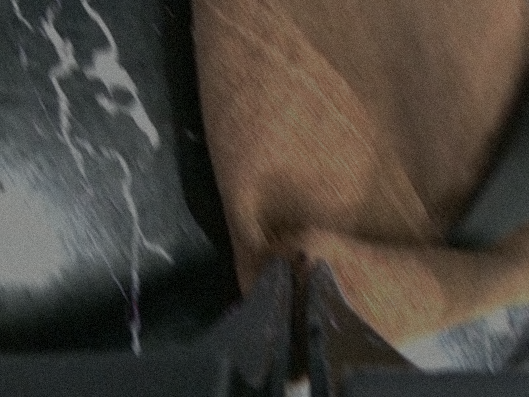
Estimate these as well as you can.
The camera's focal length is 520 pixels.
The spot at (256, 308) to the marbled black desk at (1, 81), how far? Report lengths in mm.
76 mm
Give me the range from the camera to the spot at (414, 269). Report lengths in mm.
169 mm
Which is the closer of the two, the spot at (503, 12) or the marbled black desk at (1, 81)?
the marbled black desk at (1, 81)
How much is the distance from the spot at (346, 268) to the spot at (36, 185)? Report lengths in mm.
85 mm
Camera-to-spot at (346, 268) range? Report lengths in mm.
153 mm
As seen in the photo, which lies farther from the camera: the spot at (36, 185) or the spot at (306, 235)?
the spot at (306, 235)
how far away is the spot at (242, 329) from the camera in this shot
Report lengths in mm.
94 mm
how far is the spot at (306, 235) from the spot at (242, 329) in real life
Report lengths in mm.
59 mm
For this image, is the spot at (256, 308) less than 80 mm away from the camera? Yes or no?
no
